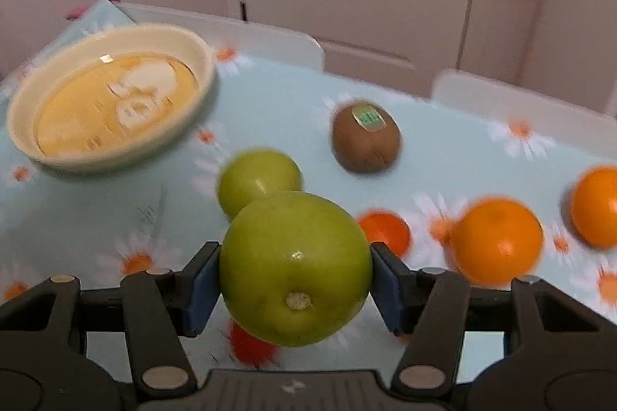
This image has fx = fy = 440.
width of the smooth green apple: 4 cm
